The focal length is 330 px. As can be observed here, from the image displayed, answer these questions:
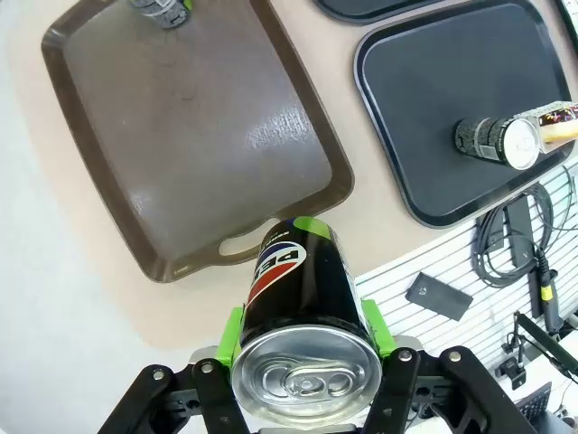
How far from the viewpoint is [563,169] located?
542 millimetres

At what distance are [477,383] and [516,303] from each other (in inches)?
29.21

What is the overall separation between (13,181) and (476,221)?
813mm

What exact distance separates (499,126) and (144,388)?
13.96 inches

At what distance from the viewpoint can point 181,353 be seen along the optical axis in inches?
18.36

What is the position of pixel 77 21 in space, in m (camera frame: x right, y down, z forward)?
(-0.283, -0.268, 0.312)

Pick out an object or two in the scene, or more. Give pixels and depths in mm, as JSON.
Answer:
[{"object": "Pepsi can", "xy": [302, 280], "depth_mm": 128}]

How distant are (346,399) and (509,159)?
11.43 inches

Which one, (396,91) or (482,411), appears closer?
(482,411)

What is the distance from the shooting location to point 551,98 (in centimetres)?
35.6

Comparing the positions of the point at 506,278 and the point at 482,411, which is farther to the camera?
the point at 506,278

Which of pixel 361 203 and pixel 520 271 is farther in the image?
pixel 520 271

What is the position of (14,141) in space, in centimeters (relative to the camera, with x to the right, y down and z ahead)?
(-41.3, -12.1, 35.8)

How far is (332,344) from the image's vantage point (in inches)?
3.94

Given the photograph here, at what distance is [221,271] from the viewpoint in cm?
42.1

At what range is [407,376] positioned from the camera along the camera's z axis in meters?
0.087

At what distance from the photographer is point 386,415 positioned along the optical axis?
0.077 m

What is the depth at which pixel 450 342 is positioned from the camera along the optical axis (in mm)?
643
